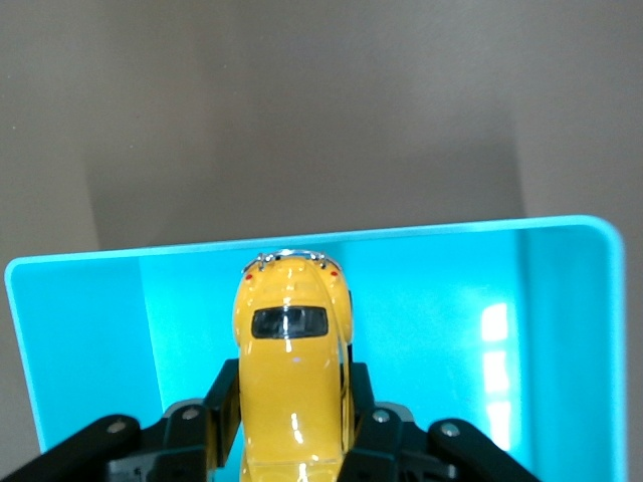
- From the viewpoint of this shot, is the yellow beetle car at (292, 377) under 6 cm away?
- no
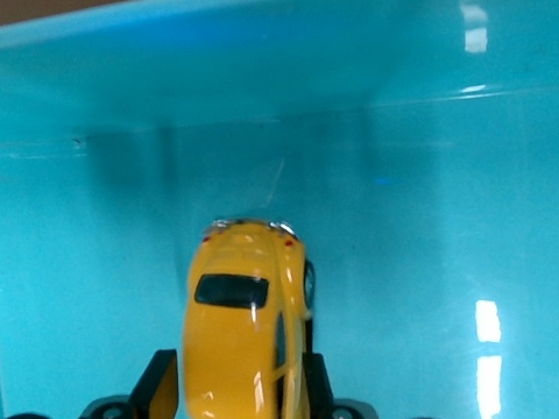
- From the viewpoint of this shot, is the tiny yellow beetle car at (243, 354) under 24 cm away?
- yes
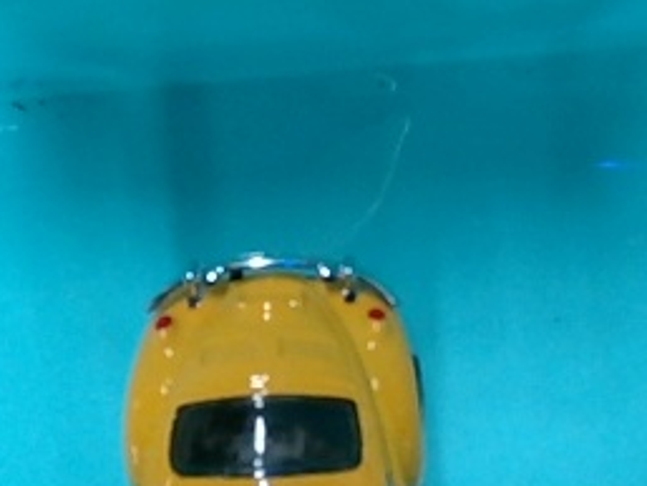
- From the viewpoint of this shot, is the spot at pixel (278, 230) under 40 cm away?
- yes
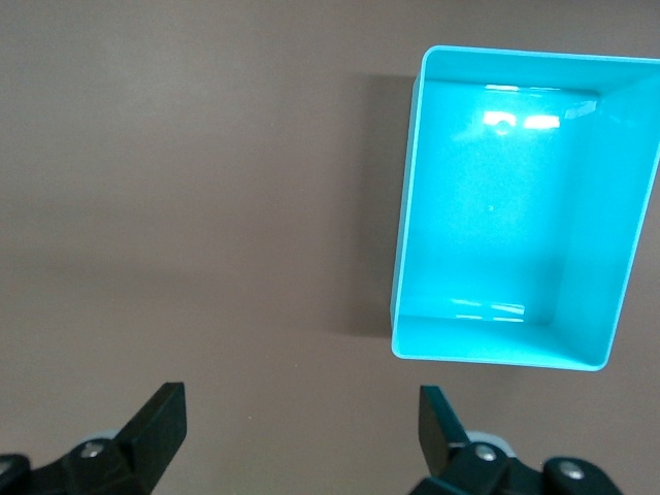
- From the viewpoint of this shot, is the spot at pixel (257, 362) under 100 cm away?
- yes
